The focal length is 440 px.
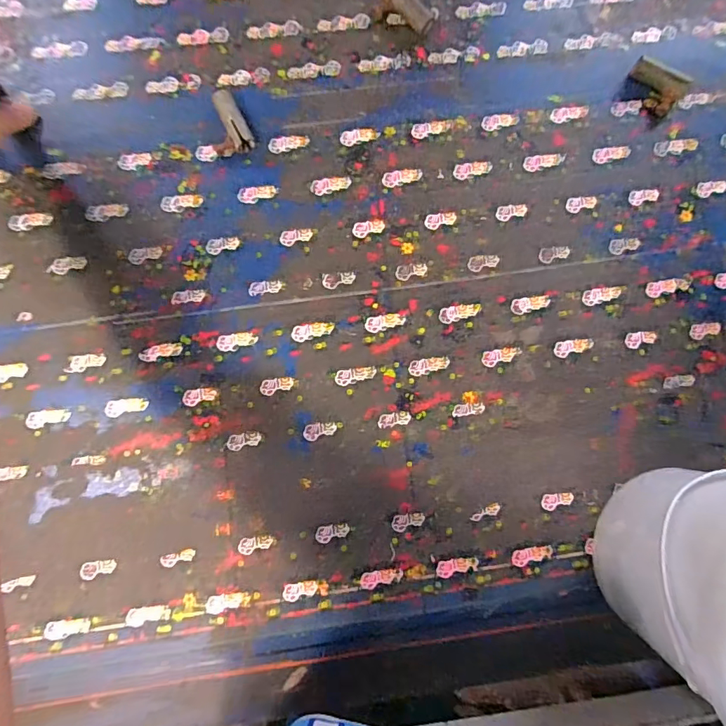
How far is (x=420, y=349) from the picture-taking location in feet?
1.505

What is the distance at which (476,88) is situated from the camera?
1.616 feet

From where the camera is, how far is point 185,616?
43.2 centimetres

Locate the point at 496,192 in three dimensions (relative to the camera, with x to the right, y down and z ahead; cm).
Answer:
(14.3, -18.3, 47.8)

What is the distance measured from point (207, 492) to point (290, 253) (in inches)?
10.09

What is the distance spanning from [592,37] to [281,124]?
36.8 centimetres

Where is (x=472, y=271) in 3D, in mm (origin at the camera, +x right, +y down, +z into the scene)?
(116, -97, 469)

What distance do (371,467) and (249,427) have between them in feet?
0.423

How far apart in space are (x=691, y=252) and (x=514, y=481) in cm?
31.6

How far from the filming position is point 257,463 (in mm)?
446

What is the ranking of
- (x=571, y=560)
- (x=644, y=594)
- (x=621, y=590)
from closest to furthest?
(x=644, y=594) → (x=621, y=590) → (x=571, y=560)

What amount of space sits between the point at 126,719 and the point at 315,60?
706 mm

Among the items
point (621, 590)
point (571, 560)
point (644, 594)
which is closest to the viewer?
point (644, 594)

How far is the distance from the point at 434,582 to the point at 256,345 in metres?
0.297

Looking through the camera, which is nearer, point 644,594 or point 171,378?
point 644,594

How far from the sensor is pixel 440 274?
46.7cm

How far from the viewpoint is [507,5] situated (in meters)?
0.504

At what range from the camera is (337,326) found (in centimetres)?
45.9

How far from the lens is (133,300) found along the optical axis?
0.455 meters

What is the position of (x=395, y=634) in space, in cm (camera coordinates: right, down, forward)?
(3.2, 26.8, 43.9)

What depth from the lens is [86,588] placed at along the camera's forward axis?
16.91 inches
